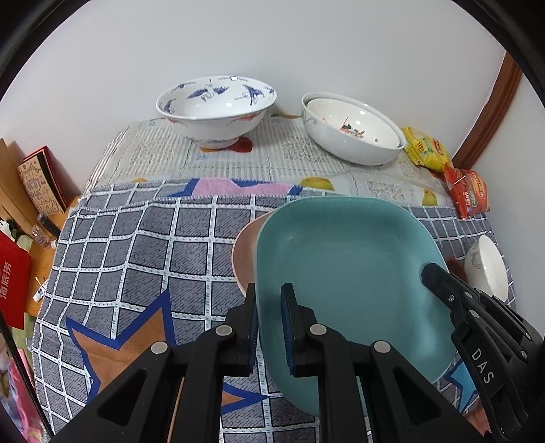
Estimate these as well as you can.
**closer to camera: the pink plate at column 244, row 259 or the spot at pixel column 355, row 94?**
The pink plate at column 244, row 259

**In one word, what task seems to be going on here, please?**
Stacking

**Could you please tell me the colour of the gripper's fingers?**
Black

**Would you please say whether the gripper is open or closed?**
The gripper is open, with its fingers spread apart around the rim of a dish.

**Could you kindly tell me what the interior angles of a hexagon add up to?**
The interior angles of a hexagon add up to 720 degrees.

